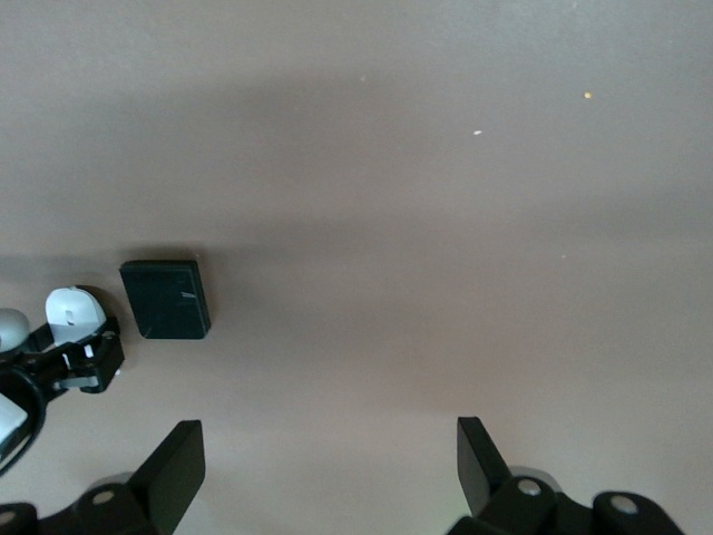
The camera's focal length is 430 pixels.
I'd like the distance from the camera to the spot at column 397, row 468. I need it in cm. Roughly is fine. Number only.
52
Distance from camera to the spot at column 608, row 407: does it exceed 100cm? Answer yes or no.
no
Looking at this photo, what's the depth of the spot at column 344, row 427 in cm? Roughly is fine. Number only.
50
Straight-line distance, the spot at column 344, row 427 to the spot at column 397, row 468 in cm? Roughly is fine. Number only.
9
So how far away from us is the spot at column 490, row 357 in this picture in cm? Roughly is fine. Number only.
44
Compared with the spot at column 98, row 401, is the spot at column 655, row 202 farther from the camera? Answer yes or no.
no
